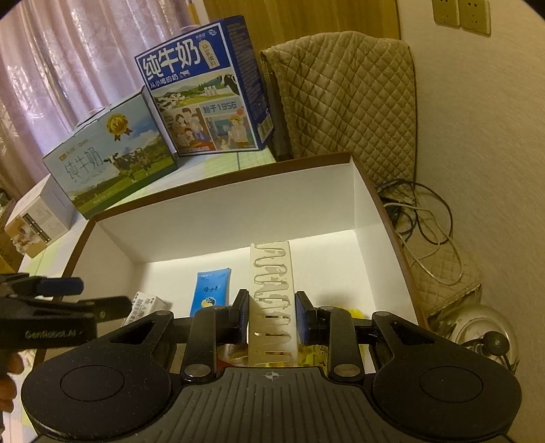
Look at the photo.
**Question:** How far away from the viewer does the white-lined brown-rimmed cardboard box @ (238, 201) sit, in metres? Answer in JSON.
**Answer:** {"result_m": 0.278}

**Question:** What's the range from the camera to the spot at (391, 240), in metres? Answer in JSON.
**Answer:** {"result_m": 0.169}

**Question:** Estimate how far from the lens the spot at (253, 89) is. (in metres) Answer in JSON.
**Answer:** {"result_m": 0.433}

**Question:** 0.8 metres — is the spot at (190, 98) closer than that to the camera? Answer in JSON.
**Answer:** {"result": true}

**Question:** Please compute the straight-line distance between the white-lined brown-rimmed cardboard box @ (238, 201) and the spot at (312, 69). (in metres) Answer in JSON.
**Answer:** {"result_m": 0.425}

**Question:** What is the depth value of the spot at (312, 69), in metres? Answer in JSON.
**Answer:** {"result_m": 0.491}

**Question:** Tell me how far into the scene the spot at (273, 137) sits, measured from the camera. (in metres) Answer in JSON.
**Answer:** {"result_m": 0.537}

